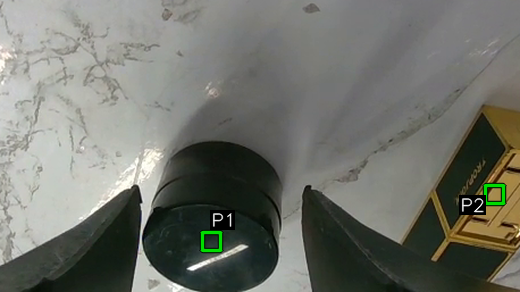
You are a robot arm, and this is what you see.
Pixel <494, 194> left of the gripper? No
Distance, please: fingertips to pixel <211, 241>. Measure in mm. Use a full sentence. Pixel <211, 241> sits 15 millimetres from the gripper's fingertips.
